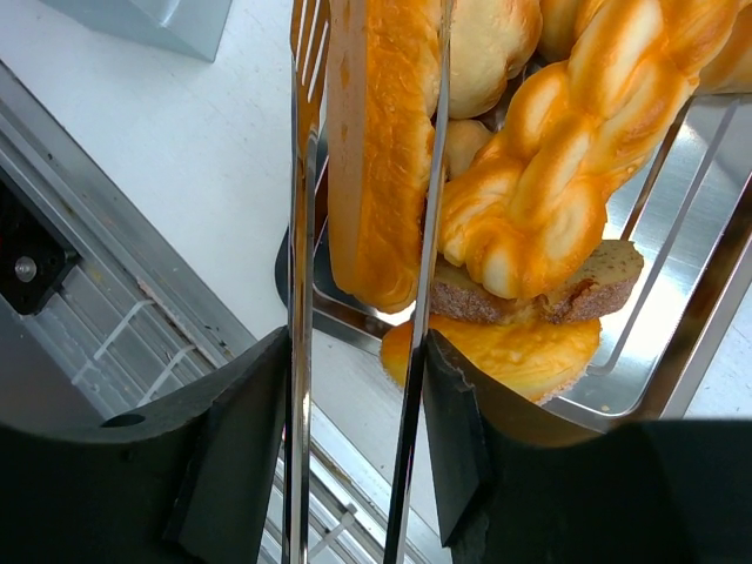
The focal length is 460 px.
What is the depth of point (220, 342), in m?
0.340
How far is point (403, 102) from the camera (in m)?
0.159
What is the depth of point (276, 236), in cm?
31.5
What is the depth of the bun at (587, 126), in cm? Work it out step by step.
Actual size ≈ 6.0 cm
Edge pixels: (526, 80), (639, 166)
Size in the image = sqrt((639 - 526)^2 + (166 - 80)^2) = 142 px
Distance from the camera = focal length * actual size / size in the image = 460 * 6.0 / 142 = 19.4 cm
